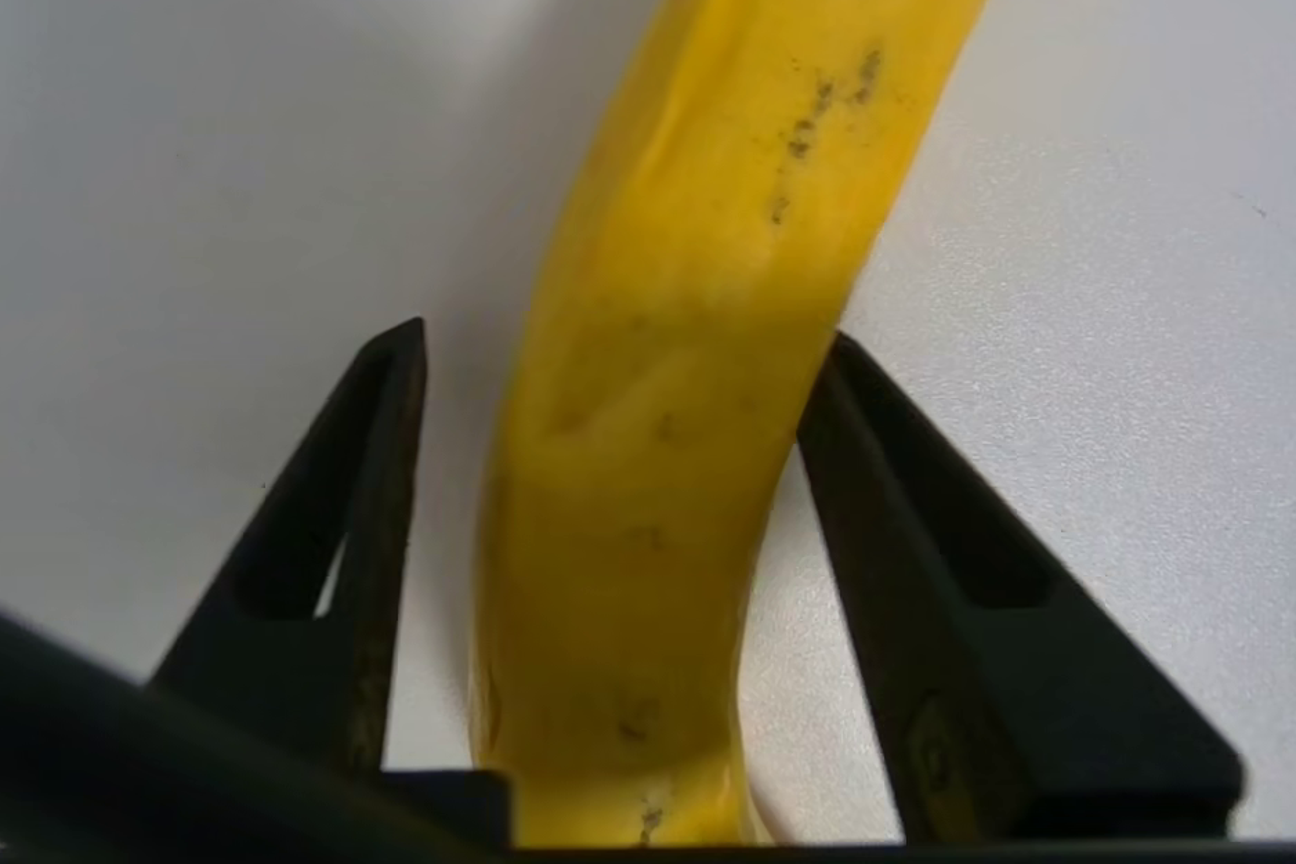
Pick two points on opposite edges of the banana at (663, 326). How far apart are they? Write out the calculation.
Real size ≈ 3.4 cm
Edges: (538, 291), (817, 370)
Apparent size = √((817 − 538)² + (370 − 291)²) = 290 px
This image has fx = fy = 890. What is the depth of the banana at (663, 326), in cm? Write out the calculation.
Depth = focal length × real size ÷ apparent size = 890 × 3.4 ÷ 290 = 10.4 cm
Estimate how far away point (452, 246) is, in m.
0.134
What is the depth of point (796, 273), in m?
0.100
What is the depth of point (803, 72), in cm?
9.4
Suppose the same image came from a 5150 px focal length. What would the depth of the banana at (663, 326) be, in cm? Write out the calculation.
Depth = focal length × real size ÷ apparent size = 5150 × 3.4 ÷ 290 = 60.4 cm
